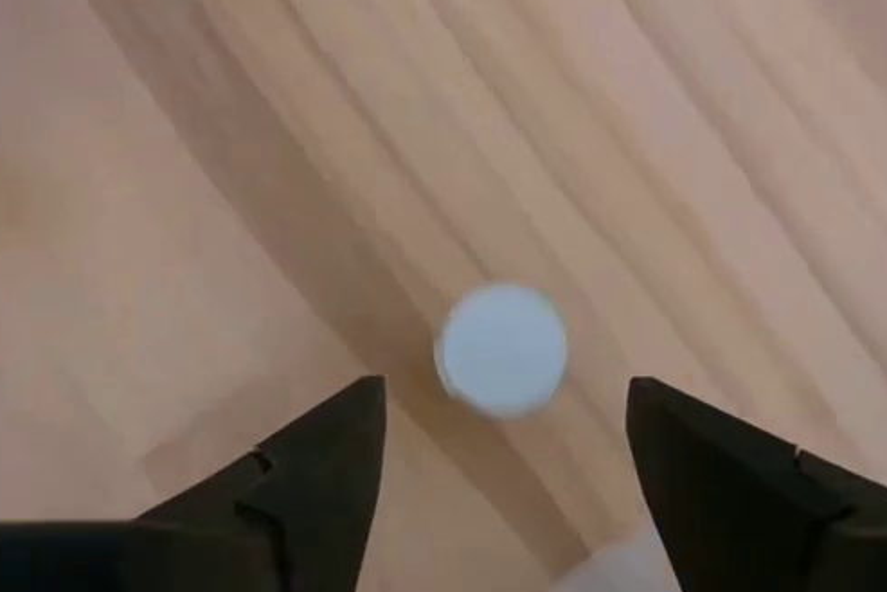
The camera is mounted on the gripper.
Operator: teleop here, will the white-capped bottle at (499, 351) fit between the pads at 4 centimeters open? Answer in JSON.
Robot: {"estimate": true}
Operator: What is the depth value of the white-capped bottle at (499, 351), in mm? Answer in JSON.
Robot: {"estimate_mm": 117}
